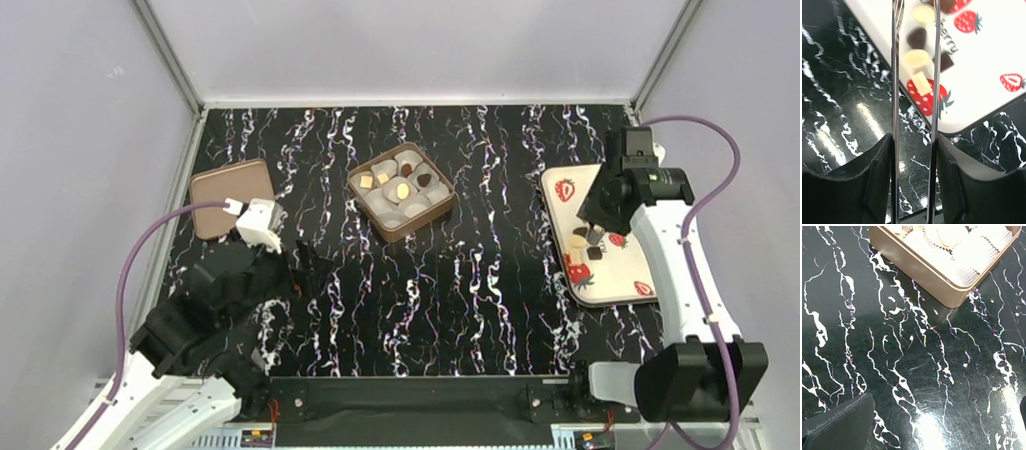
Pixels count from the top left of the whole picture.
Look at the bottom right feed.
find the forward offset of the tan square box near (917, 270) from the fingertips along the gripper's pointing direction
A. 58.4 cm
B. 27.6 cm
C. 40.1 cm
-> B
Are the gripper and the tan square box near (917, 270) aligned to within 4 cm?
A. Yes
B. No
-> B
